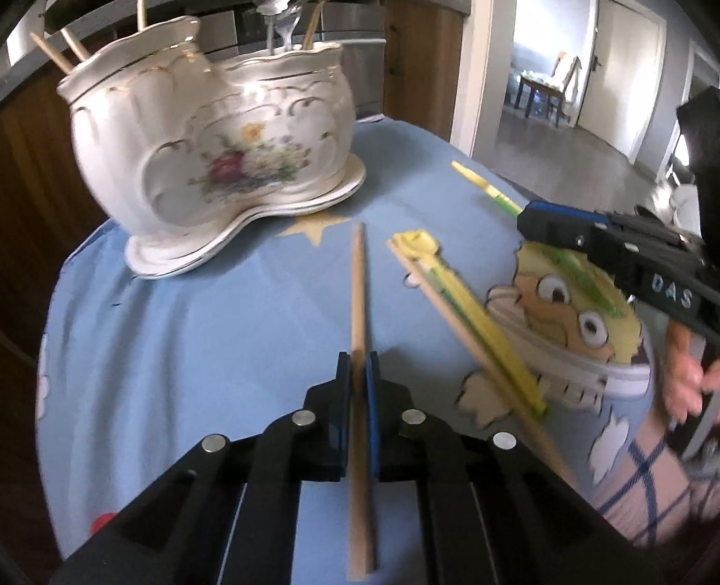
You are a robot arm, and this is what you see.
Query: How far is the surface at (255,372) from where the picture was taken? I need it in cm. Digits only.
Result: 13.0
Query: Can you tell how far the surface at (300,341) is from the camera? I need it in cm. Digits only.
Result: 14.2
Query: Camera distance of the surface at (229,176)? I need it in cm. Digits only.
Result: 13.9
